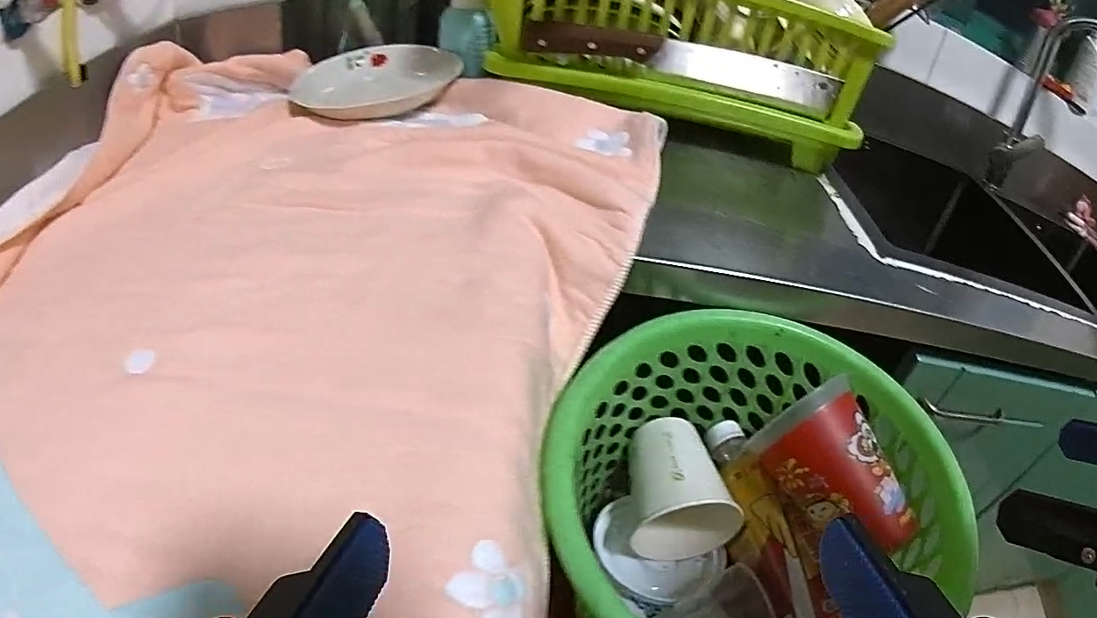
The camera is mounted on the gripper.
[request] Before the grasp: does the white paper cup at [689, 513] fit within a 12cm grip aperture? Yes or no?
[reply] yes
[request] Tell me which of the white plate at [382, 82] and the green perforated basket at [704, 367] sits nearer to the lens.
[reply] the green perforated basket
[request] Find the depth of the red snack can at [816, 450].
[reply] roughly 30.9cm
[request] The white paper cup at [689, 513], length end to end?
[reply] roughly 9.8cm
